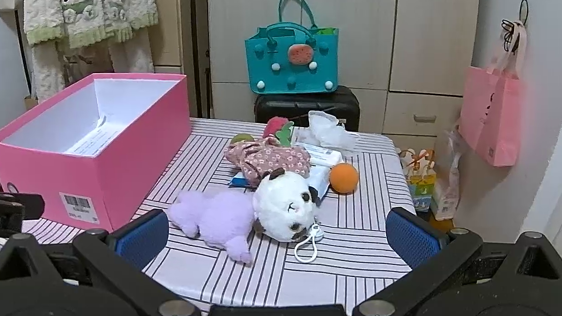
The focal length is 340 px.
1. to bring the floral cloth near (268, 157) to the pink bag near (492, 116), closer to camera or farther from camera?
farther
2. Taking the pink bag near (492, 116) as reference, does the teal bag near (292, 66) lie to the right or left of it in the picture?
left
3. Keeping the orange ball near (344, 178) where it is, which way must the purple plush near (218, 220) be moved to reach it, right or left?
right
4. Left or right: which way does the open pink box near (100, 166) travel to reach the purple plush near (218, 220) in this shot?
right
